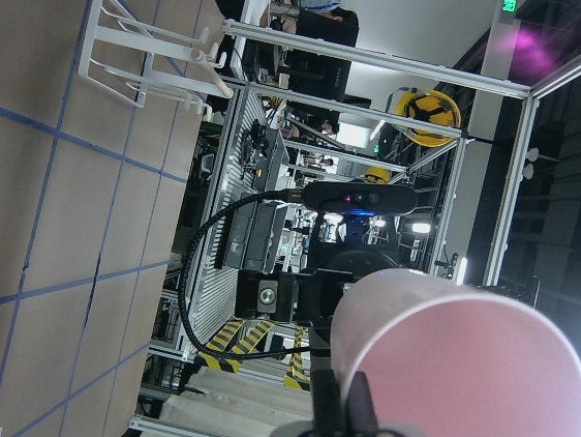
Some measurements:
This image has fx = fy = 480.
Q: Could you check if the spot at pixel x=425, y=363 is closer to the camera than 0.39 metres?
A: Yes
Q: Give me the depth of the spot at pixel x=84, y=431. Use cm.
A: 106.5 centimetres
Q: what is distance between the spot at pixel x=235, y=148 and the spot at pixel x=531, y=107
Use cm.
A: 109.6 centimetres
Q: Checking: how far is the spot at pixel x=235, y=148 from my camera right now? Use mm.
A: 1939 millimetres
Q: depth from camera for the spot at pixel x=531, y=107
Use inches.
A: 50.4 inches
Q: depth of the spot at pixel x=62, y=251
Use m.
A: 0.792 metres
